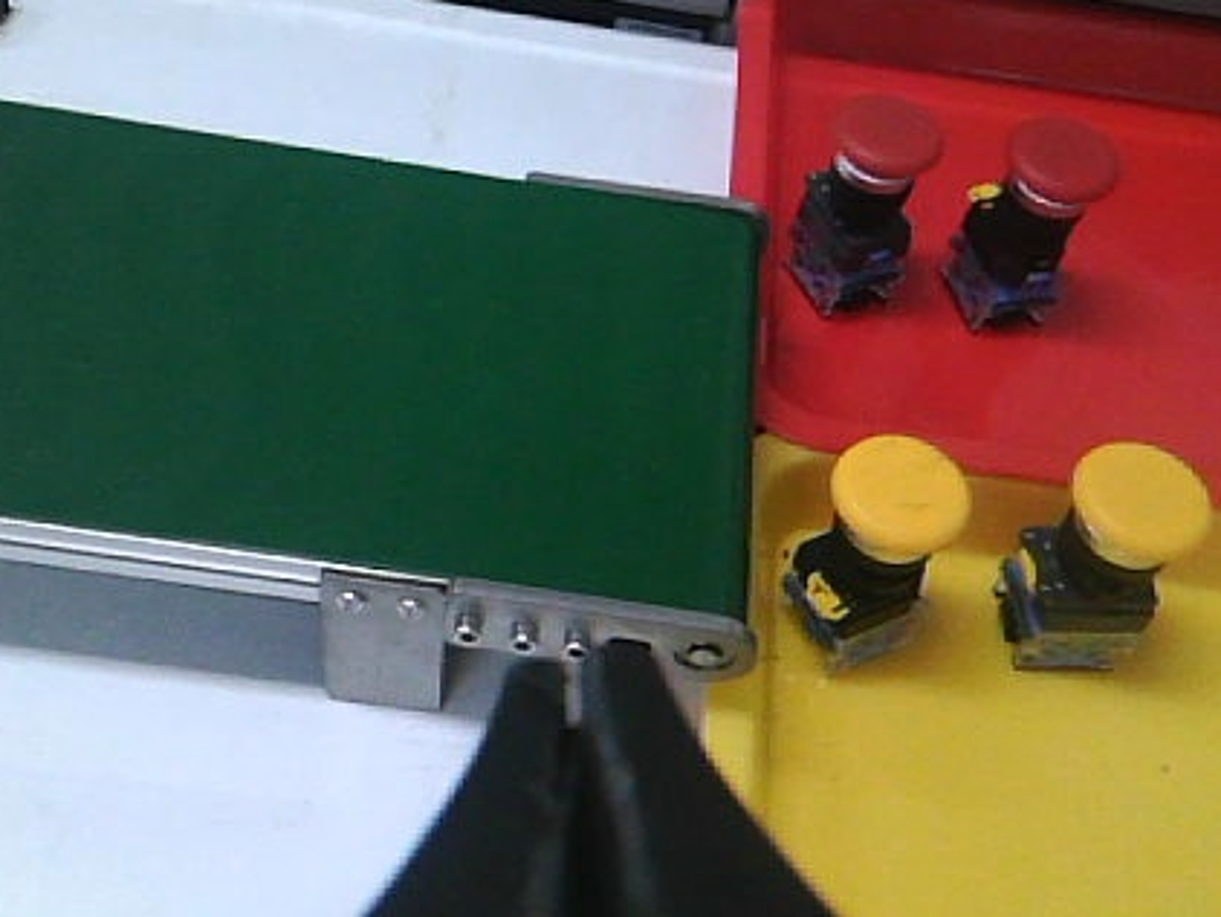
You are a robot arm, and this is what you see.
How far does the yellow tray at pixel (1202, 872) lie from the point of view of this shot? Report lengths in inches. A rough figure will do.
16 in
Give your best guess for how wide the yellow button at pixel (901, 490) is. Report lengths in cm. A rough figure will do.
4 cm
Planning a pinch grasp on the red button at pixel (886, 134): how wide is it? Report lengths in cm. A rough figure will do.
3 cm
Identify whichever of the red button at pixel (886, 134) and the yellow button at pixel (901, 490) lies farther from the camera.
The red button
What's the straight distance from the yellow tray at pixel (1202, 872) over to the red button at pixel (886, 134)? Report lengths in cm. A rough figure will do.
24 cm
